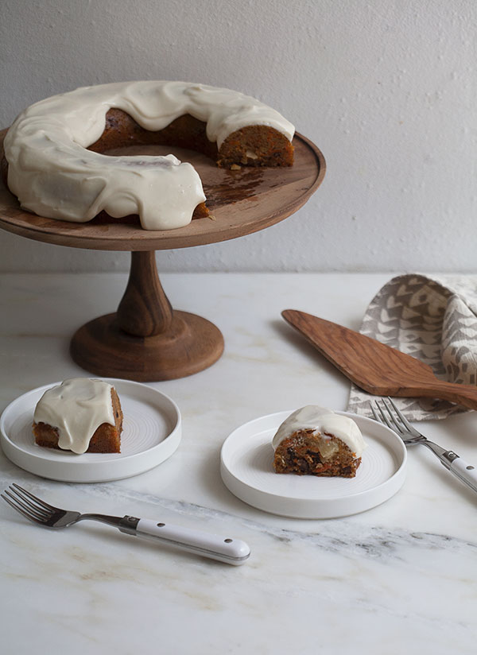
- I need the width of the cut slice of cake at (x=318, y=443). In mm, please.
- A grasp on the cut slice of cake at (x=318, y=443) requires a jaw opening of about 75 millimeters.
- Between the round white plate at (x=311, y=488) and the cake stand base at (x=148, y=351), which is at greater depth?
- Depth comparison of the round white plate at (x=311, y=488) and the cake stand base at (x=148, y=351): the farther is the cake stand base.
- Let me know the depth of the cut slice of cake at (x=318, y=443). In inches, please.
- In camera coordinates, the cut slice of cake at (x=318, y=443) has a depth of 36.7 inches.
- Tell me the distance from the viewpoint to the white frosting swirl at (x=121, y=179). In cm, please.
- The white frosting swirl at (x=121, y=179) is at a depth of 97.1 centimeters.
